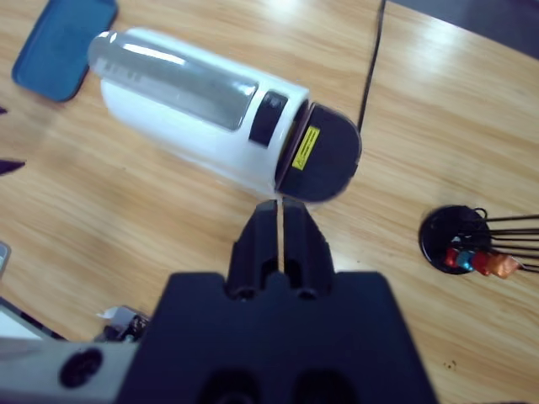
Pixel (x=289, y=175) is 0.170 m above the table.
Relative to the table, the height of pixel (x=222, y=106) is 0.223 m.
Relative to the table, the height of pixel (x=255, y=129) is 0.222 m.
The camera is 0.435 m above the table.
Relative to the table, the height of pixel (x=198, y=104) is 0.222 m.
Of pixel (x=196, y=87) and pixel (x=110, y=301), pixel (x=110, y=301) is lower.
